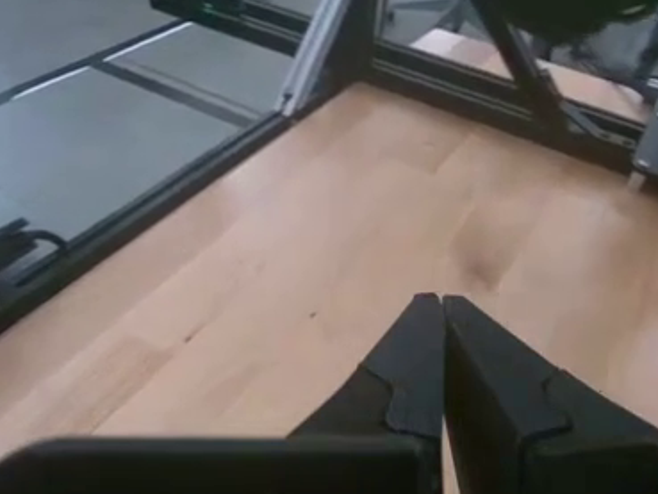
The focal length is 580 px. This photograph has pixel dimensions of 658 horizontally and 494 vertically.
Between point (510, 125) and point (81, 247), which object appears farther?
point (510, 125)

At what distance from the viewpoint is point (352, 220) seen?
17.40 inches

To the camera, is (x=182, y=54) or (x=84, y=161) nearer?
(x=84, y=161)

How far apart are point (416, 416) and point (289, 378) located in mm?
278

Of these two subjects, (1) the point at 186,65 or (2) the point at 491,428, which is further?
(1) the point at 186,65

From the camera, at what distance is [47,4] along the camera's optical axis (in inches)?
112.02

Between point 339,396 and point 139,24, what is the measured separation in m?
2.985

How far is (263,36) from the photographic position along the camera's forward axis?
0.652 metres

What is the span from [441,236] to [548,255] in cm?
8.1

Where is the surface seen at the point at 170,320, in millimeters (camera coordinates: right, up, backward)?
(-96, -44, -365)

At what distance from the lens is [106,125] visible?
208.7 centimetres

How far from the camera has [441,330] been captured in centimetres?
8.9

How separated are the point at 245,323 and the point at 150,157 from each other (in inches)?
65.45

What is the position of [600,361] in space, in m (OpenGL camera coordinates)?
(0.169, -0.071, -0.348)

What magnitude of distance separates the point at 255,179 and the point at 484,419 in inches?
16.43

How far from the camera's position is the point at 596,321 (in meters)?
0.372

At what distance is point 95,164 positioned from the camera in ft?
6.239

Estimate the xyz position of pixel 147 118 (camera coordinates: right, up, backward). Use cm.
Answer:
(-64.1, 45.7, -212.8)

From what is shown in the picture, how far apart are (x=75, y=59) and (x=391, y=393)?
106.35 inches

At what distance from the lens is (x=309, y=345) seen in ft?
1.158

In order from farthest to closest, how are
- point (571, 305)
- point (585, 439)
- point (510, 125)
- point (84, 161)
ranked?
point (84, 161)
point (510, 125)
point (571, 305)
point (585, 439)

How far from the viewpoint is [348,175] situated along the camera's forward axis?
0.486 meters

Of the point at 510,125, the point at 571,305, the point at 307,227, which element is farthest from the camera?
the point at 510,125
